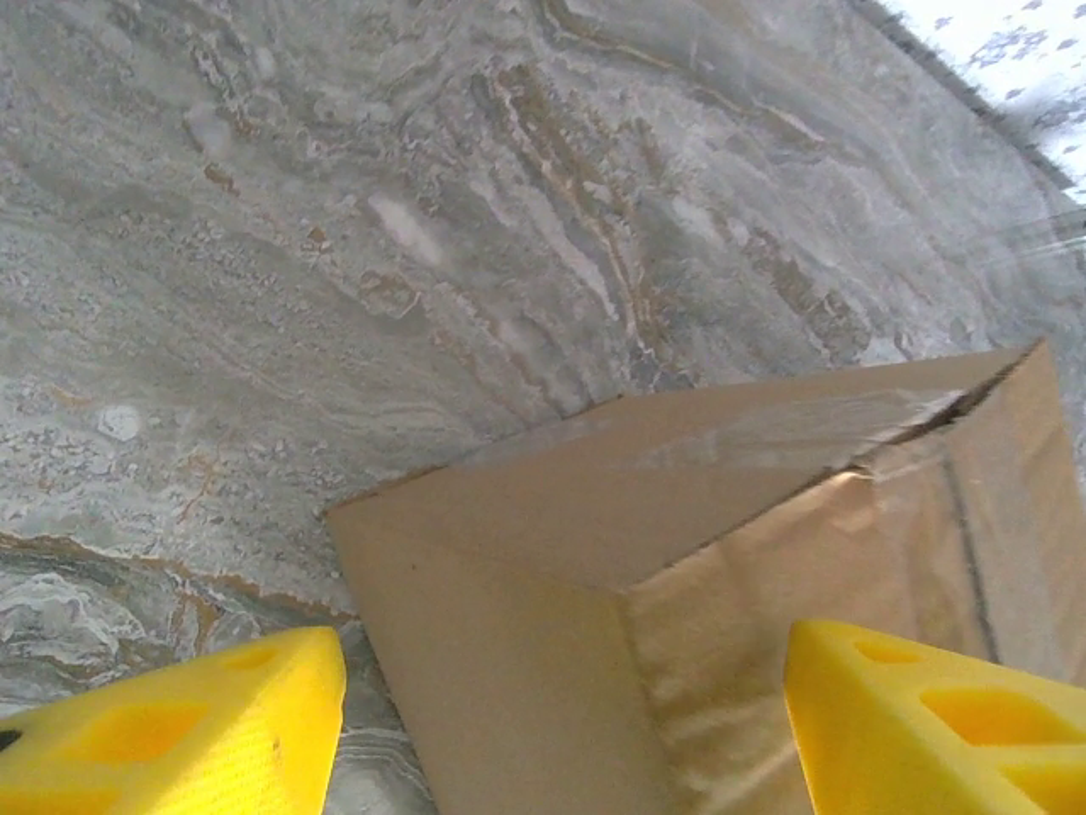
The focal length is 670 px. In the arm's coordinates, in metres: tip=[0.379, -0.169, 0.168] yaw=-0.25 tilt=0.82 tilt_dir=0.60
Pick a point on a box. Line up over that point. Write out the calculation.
Box: pixel (582, 593)
Going straight down, the gripper lands at: (560, 659)
Gap right in the picture ≈ 0.001 m
Gap up in the picture ≈ 0.008 m
Picture right, in the arm's axes = (cos(yaw), sin(yaw)) = (cos(-0.25), sin(-0.25)) = (0.969, -0.247)
Picture up, in the arm's axes = (-sin(yaw), cos(yaw)) = (0.247, 0.969)
Move = gap right × picture right + gap up × picture up = 0.001 × (0.969, -0.247) + 0.008 × (0.247, 0.969) = (0.003, 0.008) m
Target = tip + move = (0.379, -0.169) + (0.003, 0.008) = (0.382, -0.161) m
Length of the move = √(0.003² + 0.008²) = 0.009 m
Lined up before the move (within 0.02 m)? 0.009 < 0.02, so yes
